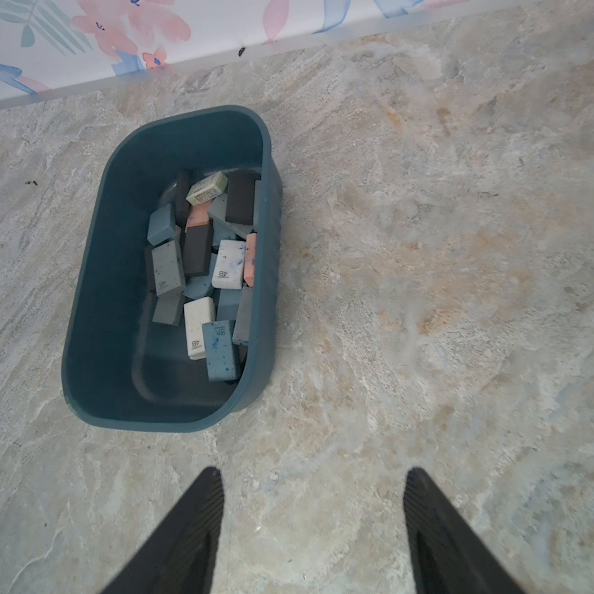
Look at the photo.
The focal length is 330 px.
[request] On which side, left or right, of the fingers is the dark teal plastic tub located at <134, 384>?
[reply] Left.
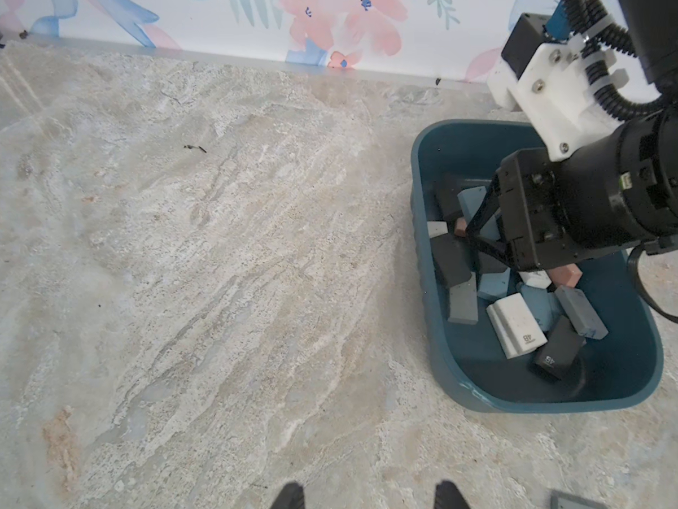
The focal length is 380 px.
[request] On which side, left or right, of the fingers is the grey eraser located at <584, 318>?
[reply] Right.
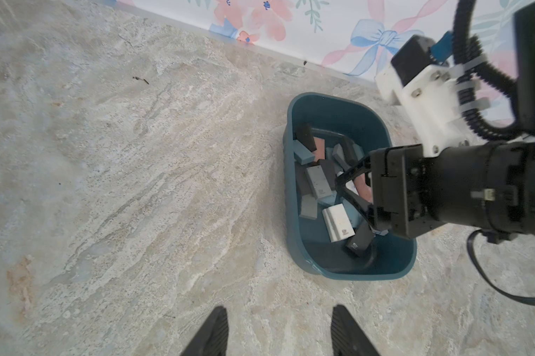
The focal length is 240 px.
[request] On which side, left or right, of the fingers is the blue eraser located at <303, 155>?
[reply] Right.
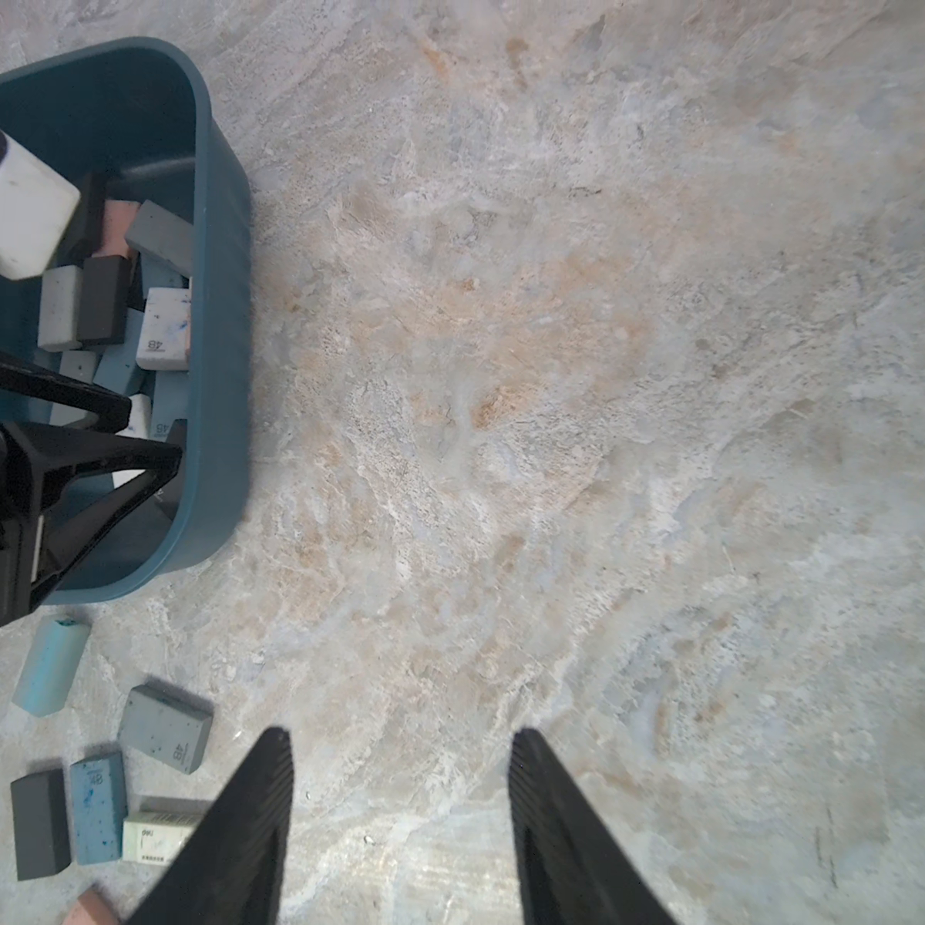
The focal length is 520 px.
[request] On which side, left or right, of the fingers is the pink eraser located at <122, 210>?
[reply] Left.
